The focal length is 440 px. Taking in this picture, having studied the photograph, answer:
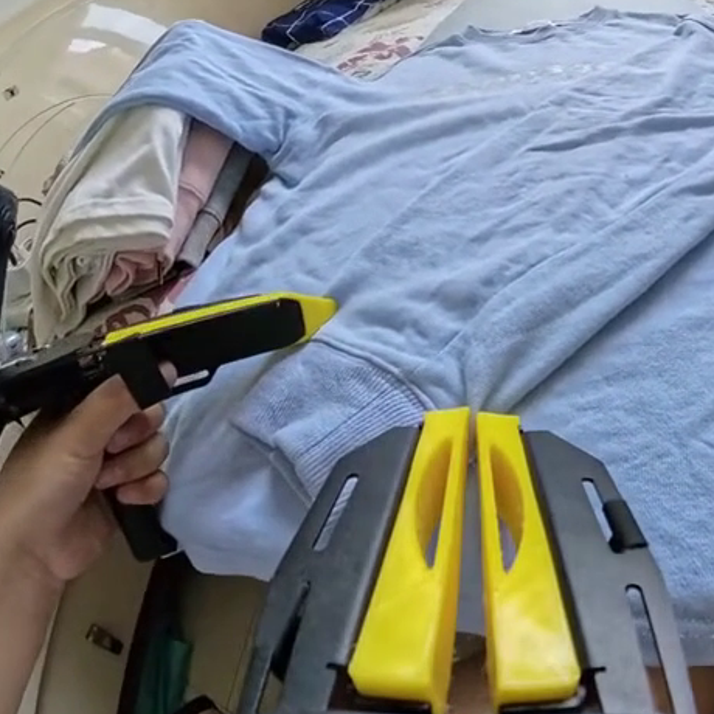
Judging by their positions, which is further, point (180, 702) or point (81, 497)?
point (180, 702)

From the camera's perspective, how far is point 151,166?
0.41 m

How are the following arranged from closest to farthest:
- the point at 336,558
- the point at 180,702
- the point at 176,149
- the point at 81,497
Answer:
the point at 336,558 → the point at 81,497 → the point at 176,149 → the point at 180,702

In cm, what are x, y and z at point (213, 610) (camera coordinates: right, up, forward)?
(-30.6, -47.1, 75.5)

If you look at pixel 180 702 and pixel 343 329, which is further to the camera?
pixel 180 702

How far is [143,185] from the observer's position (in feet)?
1.33

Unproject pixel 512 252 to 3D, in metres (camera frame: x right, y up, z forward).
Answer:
(0.083, 0.060, 0.229)

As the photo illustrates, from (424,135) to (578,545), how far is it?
39.4 centimetres

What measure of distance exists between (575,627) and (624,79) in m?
0.44

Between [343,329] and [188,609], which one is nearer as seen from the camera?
[343,329]

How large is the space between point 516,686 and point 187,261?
490 millimetres

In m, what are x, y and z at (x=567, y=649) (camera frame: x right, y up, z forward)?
(0.030, -0.044, 0.051)

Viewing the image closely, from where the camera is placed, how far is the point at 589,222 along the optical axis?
0.722ft

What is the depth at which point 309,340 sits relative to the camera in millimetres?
250

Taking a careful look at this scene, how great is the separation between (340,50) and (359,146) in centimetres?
74.1

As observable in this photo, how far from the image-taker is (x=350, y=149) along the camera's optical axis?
42.8 cm

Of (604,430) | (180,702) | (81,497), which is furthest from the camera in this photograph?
(180,702)

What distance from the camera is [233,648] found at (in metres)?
0.69

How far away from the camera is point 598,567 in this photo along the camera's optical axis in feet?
0.20

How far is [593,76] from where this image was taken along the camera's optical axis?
333 millimetres

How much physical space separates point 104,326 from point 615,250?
49.6 centimetres

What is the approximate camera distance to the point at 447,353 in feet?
0.67

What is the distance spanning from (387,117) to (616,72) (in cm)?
23.5
